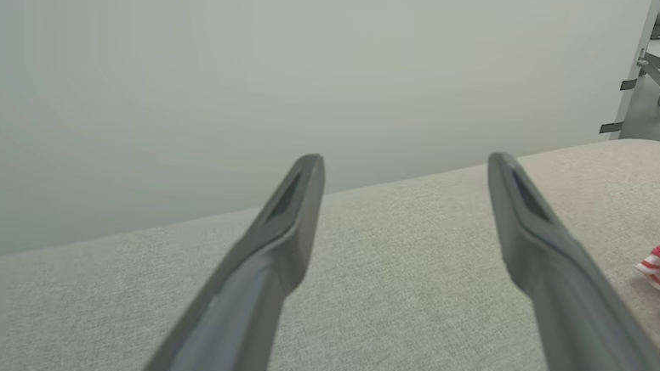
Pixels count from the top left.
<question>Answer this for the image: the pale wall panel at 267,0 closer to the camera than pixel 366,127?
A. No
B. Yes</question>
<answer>B</answer>
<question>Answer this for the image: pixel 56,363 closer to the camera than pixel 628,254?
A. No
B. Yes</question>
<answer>B</answer>
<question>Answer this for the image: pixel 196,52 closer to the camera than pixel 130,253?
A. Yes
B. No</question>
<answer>B</answer>
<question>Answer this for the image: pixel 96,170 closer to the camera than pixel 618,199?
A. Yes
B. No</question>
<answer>B</answer>
